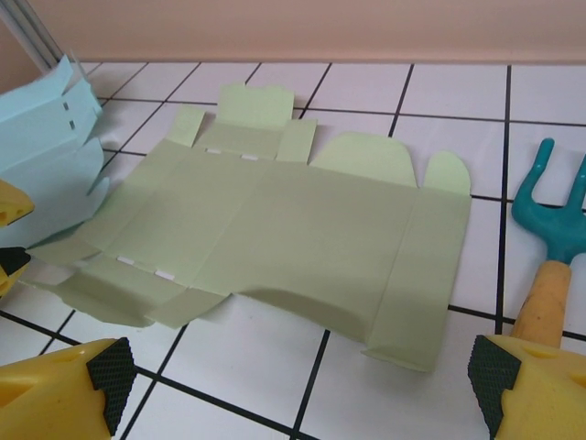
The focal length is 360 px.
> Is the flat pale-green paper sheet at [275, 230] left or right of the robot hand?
Pretty sure it's left.
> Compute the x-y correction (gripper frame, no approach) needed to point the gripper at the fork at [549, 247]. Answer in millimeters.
Move the gripper 170 mm right and 49 mm down.
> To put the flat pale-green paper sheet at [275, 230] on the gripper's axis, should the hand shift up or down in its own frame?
The gripper should go down.
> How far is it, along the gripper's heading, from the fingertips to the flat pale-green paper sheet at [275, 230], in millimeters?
197 mm forward.
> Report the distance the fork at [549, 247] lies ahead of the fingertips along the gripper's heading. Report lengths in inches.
5.5 in along the approach axis.
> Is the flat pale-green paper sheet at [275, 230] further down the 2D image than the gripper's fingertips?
No.
